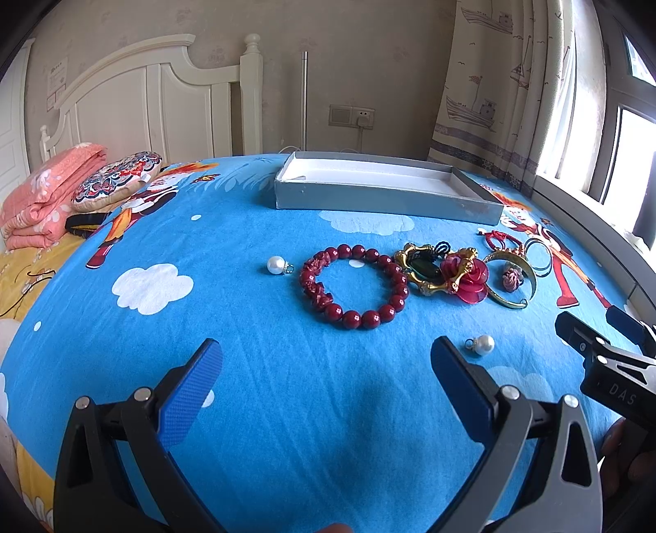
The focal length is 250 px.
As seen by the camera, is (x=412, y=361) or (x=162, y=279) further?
(x=162, y=279)

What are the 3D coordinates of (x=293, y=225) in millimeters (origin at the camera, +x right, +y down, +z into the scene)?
(-33, -44, 251)

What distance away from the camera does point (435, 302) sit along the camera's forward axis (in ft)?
0.57

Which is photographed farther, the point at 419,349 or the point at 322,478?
the point at 419,349

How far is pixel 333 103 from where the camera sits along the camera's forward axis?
83.1 cm

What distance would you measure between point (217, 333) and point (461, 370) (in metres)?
0.14

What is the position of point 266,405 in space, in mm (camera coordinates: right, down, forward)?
(-30, 69, 112)

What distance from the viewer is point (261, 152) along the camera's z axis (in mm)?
920

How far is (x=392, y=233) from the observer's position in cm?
24.8

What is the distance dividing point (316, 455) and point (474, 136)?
0.83 metres

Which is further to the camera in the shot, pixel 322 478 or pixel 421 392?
pixel 421 392

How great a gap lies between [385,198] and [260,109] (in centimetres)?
82.4

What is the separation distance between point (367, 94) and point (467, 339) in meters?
0.98

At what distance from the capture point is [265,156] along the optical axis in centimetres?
44.5

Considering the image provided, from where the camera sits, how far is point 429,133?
0.89 meters

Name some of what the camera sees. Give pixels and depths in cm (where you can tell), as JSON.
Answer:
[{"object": "white headboard", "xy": [156, 94], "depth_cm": 68.7}, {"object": "folded pink quilt", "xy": [45, 193]}, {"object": "red rose brooch", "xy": [469, 278], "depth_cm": 16.7}, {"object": "red bead bracelet", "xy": [353, 286]}, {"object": "patterned cushion", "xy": [116, 180]}, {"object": "empty grey box", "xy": [385, 187]}]

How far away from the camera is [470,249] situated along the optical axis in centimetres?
17.5

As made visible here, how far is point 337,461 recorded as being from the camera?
0.09 meters
